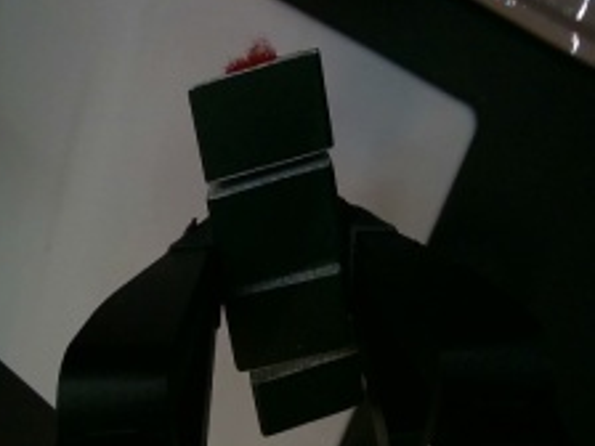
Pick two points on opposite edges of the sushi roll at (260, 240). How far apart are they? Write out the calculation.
Actual size: about 3.3 cm
Edge pixels: (216, 248), (339, 227)
Size in the image = sqrt((339 - 216)^2 + (248 - 227)^2) = 125 px
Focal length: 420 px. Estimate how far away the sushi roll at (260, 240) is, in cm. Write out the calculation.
Depth = focal length * actual size / size in the image = 420 * 3.3 / 125 = 11.1 cm
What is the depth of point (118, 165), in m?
0.290
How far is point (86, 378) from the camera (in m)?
0.071
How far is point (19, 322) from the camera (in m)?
0.338
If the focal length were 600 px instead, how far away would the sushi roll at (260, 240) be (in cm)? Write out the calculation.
Depth = focal length * actual size / size in the image = 600 * 3.3 / 125 = 15.8 cm
